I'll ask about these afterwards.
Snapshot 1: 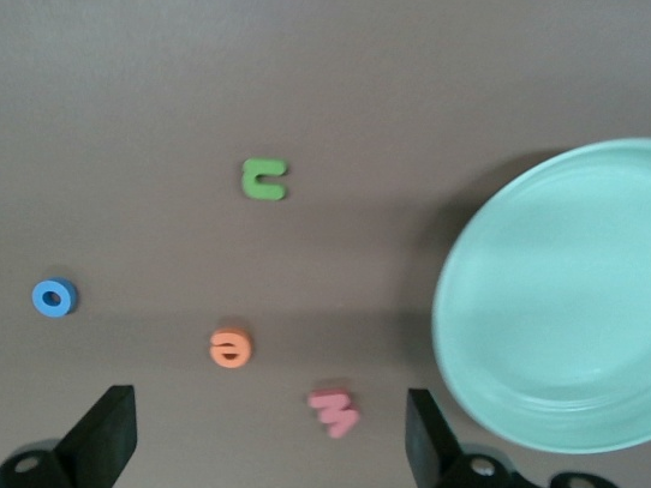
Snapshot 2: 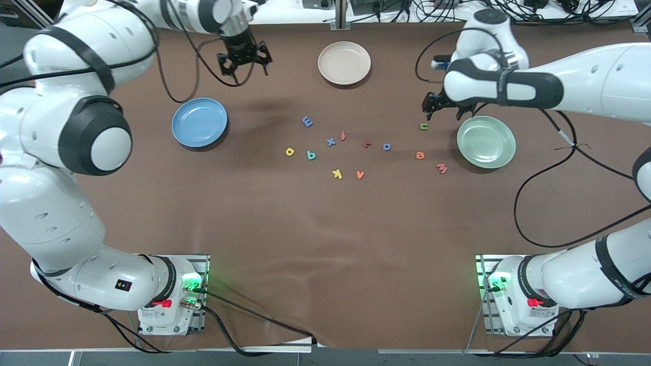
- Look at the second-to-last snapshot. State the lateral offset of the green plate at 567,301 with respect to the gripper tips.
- 178 mm right
